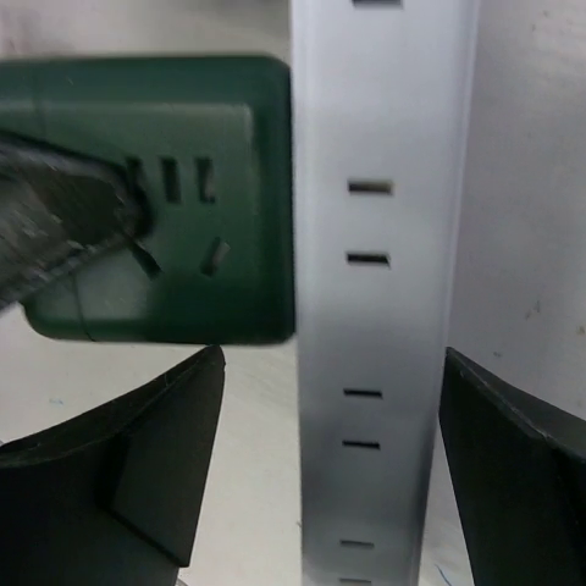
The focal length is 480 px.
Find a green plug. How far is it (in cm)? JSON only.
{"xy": [195, 128], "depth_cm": 8.4}
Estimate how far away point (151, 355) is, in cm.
25.0
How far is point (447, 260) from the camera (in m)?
0.088
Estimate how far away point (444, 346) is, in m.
0.095
